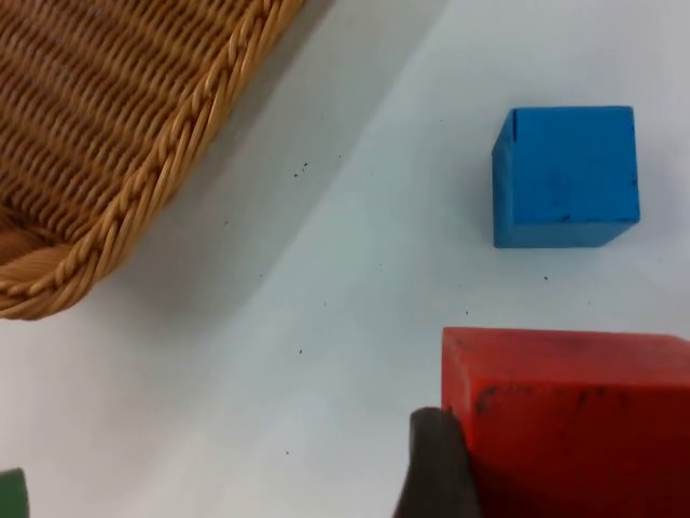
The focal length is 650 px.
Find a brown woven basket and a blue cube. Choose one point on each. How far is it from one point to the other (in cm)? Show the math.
Brown woven basket: at (119, 89), depth ≈ 32.6 cm
Blue cube: at (566, 191), depth ≈ 26.6 cm
Offset across the image ≈ 20.8 cm
Depth offset = 32.6 - 26.6 = 6.0 cm
Total distance = √(offset across the image² + depth offset²) = √(20.8² + 6.0²) = 21.6 cm
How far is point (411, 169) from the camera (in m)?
0.323
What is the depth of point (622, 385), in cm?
10.1
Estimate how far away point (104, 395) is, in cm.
31.4
